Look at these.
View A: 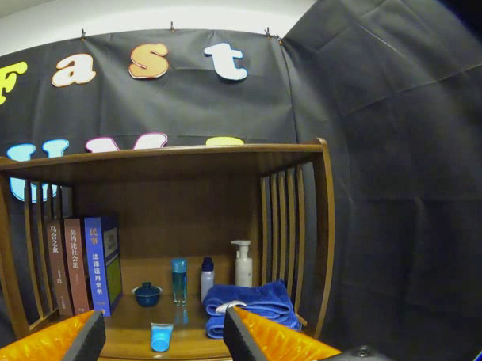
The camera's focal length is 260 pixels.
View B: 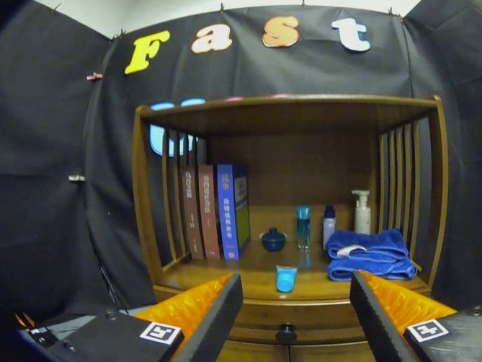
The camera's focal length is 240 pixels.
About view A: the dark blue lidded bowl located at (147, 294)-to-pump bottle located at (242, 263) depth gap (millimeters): 90
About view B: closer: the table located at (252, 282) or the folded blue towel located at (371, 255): folded blue towel
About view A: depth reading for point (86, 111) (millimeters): 966
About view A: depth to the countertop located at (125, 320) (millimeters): 436
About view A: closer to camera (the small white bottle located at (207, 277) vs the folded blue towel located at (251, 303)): folded blue towel
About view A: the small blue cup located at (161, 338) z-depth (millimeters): 351
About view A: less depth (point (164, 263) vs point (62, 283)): point (62, 283)
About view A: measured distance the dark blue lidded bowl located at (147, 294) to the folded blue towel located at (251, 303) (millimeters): 254
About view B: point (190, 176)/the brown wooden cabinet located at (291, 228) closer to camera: point (190, 176)
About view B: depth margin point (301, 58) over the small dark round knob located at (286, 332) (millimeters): 642
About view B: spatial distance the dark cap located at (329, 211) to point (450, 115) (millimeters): 802
